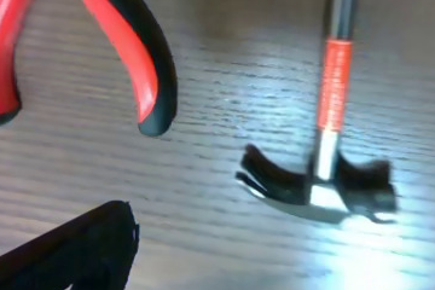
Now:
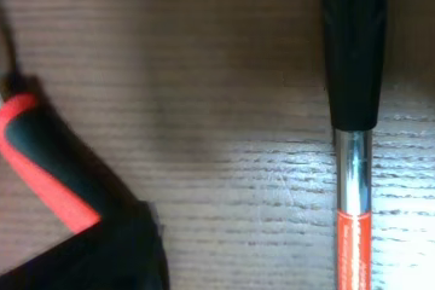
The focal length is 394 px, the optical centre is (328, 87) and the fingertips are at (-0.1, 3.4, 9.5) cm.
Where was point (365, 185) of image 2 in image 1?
[350, 16]
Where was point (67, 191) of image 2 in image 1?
[110, 7]
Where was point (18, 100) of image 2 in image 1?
out of view
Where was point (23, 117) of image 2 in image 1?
out of view
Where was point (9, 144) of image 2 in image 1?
out of view
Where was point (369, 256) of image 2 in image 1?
[347, 79]
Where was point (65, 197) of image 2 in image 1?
[107, 8]
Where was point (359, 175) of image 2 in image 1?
[347, 7]
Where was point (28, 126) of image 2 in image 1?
out of view
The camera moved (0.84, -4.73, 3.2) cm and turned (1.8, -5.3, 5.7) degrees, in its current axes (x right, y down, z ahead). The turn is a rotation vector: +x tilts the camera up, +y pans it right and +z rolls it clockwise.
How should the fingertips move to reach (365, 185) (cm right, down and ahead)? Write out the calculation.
Same point in image 1: (350, 16)
Lens distortion: small
With the camera's turn undone = (350, 16) rotated by (-1.8, 5.3, -5.7) degrees = (380, 24)
Shift in y = 24 − 185 = -161 px
Pixels from centre = 24 − 87 = -63 px
Depth = (focal length × move down − pixels from centre × move ahead) / shift = (394 × (-4.73) − (-63) × 3.2) / (-161) = (-1863.62 − (-201.6)) / (-161) = -1662.02 / (-161) = 10.3 cm
Right of the camera = (x − centre x) × depth / focal length = (365 − 328) × 10.3 / 394 = 1.0 cm
Down from the camera = (y − centre y) × depth / focal length = (185 − 87) × 10.3 / 394 = 2.6 cm
Offset = (right, down, depth) − fingertips = (1.0, 2.6, 10.3) − (-0.1, 3.4, 9.5) = (1.1, -0.8, 0.8) cm
Between the fingers? maybe
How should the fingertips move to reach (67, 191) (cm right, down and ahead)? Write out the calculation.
Same point in image 1: (110, 7)
Lens distortion: small
With the camera's turn undone = (110, 7) rotated by (-1.8, 5.3, -5.7) degrees = (150, 42)
Shift in y = 42 − 191 = -149 px
Pixels from centre = 42 − 87 = -45 px
Depth = (focal length × move down − pixels from centre × move ahead) / shift = (394 × (-4.73) − (-45) × 3.2) / (-149) = (-1863.62 − (-144)) / (-149) = -1719.62 / (-149) = 11.5 cm
Right of the camera = (x − centre x) × depth / focal length = (67 − 328) × 11.5 / 394 = -7.6 cm
Down from the camera = (y − centre y) × depth / focal length = (191 − 87) × 11.5 / 394 = 3.0 cm
Offset = (right, down, depth) − fingertips = (-7.6, 3.0, 11.5) − (-0.1, 3.4, 9.5) = (-7.5, -0.4, 2.0) cm
Between the fingers? no
